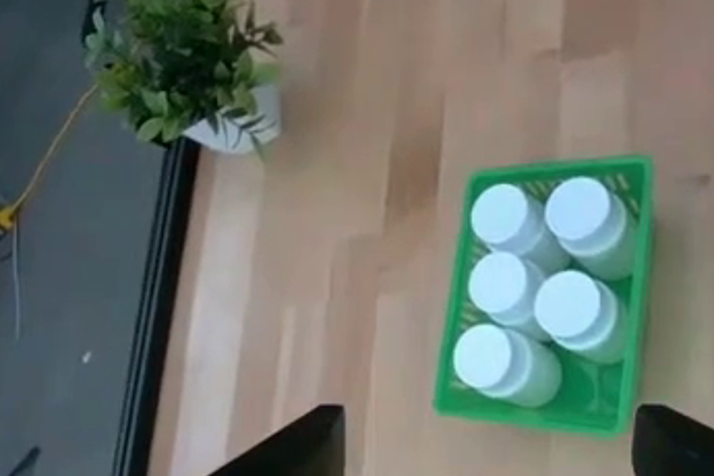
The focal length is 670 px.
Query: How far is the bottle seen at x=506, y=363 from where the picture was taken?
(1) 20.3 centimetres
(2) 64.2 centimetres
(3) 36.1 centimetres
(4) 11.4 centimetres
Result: 3
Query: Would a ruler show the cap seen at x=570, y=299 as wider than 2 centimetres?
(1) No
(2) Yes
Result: 2
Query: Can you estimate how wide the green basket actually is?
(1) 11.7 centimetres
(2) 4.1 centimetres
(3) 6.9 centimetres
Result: 1
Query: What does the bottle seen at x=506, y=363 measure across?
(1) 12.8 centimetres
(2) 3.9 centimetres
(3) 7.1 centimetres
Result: 2
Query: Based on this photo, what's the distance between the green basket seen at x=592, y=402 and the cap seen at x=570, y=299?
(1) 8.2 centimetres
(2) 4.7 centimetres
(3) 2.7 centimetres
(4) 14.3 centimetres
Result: 1
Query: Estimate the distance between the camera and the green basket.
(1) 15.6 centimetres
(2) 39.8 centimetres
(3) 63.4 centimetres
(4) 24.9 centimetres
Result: 2
